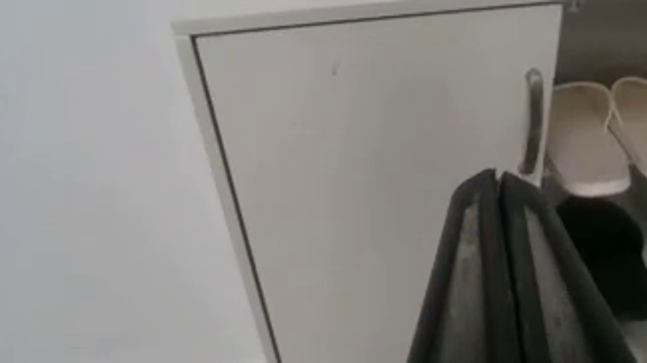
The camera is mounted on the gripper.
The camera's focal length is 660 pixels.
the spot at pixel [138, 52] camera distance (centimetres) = 78.3
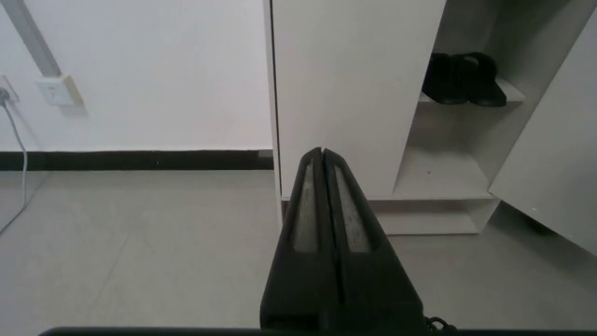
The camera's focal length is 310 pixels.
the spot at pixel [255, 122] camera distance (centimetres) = 92.2
